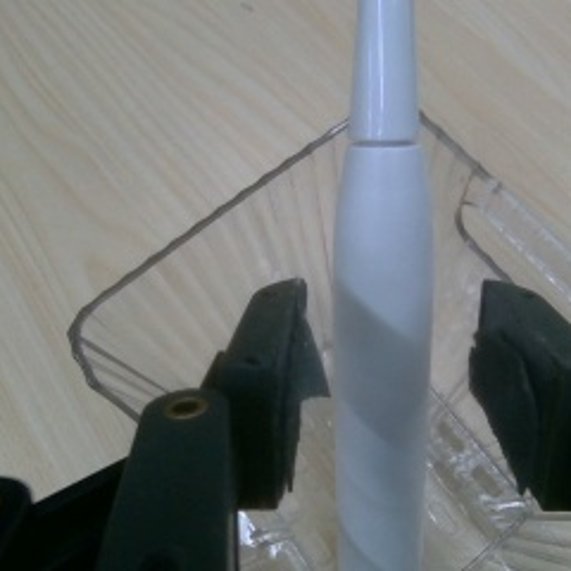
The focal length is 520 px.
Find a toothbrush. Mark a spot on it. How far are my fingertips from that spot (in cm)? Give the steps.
Where the fingertips would meet: at (385, 315), depth ≈ 11.2 cm
Toothbrush: at (384, 208), depth ≈ 10.8 cm
Forward = object depth - fingertip depth = 10.8 - 11.2 = -0.4 cm
Right of the fingertips ≈ 0.0 cm
Down from the fingertips ≈ -2.3 cm
Total distance = √(forward² + right² + down²) = √((-0.4)² + 0.0² + (-2.3)²) = 2.3 cm
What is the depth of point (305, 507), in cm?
19.1
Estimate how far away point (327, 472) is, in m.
0.196
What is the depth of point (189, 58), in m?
0.289
